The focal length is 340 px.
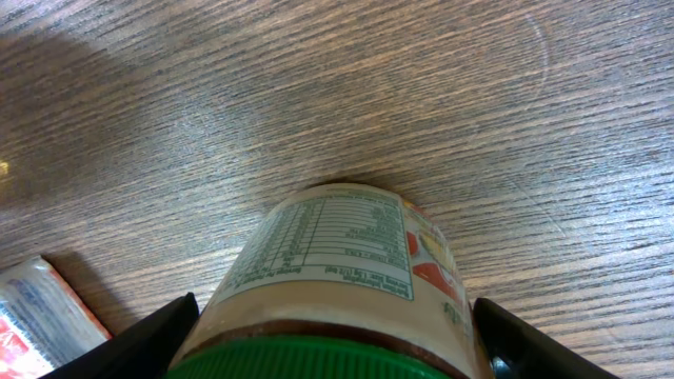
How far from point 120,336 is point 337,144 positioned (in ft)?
0.230

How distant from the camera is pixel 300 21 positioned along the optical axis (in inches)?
3.53

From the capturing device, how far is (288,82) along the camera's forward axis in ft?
0.316

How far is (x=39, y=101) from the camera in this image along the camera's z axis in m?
0.108

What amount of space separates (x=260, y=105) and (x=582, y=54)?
0.281ft

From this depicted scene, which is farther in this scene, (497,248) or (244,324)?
(497,248)

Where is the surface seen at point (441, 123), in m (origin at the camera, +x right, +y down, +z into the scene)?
(0.030, -0.018, 0.095)

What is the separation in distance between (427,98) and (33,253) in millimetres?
159

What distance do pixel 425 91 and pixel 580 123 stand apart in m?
0.042

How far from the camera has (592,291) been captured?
0.110 meters

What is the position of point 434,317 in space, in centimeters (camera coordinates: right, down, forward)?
(1.8, 2.3, 6.0)

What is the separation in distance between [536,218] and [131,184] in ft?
0.433

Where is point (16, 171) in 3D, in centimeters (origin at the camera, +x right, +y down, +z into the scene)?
(-11.2, -0.6, 12.0)

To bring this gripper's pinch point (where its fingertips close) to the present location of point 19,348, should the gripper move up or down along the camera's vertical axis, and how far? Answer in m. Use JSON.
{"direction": "down", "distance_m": 0.022}

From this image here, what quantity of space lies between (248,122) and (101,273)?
91mm

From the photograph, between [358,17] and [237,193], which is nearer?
[358,17]

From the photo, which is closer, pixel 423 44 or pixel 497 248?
pixel 423 44

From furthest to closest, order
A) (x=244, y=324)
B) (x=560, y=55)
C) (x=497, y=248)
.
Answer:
(x=497, y=248)
(x=560, y=55)
(x=244, y=324)

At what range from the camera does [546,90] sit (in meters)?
0.089

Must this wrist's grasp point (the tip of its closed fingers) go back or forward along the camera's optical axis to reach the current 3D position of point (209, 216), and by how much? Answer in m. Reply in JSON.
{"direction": "forward", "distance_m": 0.022}

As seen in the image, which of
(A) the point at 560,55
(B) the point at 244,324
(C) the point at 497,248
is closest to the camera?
(B) the point at 244,324

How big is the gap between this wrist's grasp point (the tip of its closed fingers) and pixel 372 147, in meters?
0.049

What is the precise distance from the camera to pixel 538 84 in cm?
8.8

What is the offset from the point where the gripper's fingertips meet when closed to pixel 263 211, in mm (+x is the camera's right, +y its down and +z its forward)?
(-23, -27, 19)

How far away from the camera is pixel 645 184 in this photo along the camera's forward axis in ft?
0.312

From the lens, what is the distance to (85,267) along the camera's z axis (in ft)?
0.440

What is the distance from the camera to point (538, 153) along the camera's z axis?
0.095 m
